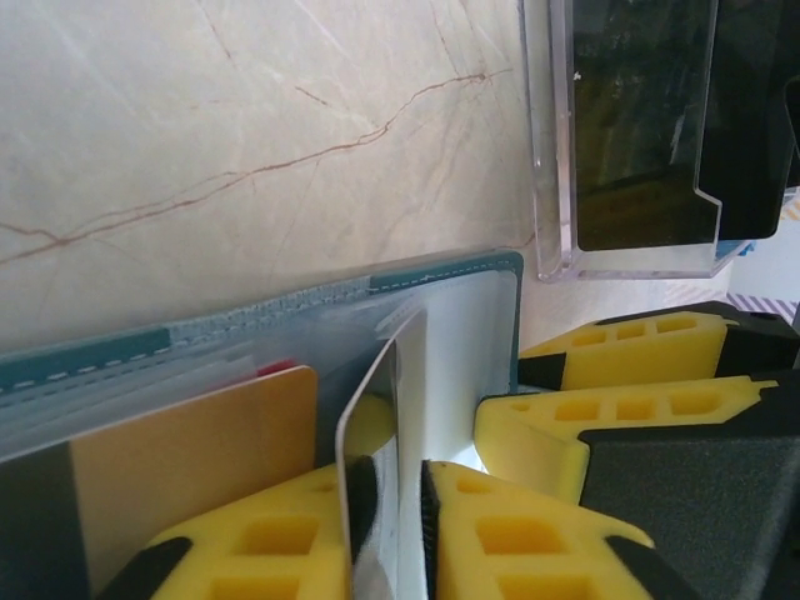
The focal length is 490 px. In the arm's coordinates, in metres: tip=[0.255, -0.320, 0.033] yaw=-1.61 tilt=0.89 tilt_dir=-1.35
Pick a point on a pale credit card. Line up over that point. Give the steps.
Pale credit card: at (379, 413)
Going straight down, the gripper lands at: (383, 480)
Offset right in the picture ≈ -0.002 m
Offset up in the picture ≈ 0.015 m
Picture right, in the arm's axes = (cos(yaw), sin(yaw)) = (cos(-1.61), sin(-1.61)) = (-0.039, -0.999)
Picture up, in the arm's axes = (-sin(yaw), cos(yaw)) = (0.999, -0.039)
Move = offset right * picture right + offset up * picture up = -0.002 * (-0.039, -0.999) + 0.015 * (0.999, -0.039) = (0.015, 0.001) m
Goal = tip + move = (0.255, -0.320) + (0.015, 0.001) = (0.270, -0.319) m
Distance to move = sqrt(0.015^2 + 0.001^2) = 0.015 m
Lined up before the move (within 0.02 m)? 0.015 < 0.02, so yes
